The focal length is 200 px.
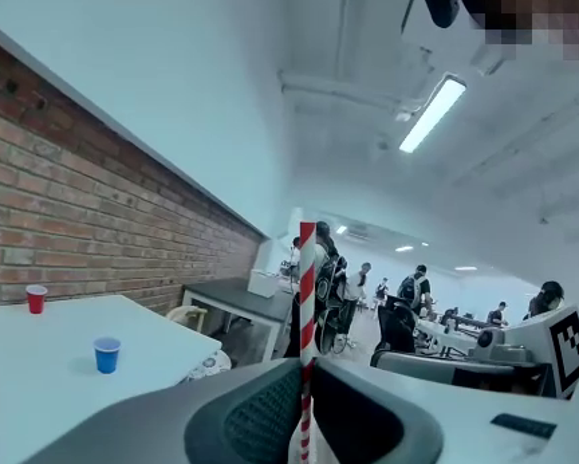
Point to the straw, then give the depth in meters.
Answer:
[307, 309], 0.096 meters

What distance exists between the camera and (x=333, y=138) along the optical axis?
10.134 ft

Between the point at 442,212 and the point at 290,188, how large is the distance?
2922mm

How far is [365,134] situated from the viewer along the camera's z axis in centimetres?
277.0

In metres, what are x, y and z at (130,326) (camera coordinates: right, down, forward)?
(-0.619, 0.340, 0.625)

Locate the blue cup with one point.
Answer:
[107,354]

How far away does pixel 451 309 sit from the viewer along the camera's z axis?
3.444 m

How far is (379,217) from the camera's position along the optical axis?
11.247 ft

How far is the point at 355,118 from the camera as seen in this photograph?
2.490 meters

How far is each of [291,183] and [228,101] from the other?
2.501 m

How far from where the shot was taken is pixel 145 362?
465 mm

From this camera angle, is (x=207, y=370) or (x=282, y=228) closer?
(x=207, y=370)

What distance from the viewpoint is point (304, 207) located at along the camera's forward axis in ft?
11.819

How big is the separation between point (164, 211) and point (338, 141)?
2825 mm

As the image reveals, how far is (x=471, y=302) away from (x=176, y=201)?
18.184ft

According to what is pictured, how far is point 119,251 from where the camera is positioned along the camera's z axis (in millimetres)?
869

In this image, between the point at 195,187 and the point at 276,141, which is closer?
the point at 195,187

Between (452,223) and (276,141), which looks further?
(452,223)

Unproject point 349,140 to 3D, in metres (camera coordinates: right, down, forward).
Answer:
(0.903, -1.451, 3.005)
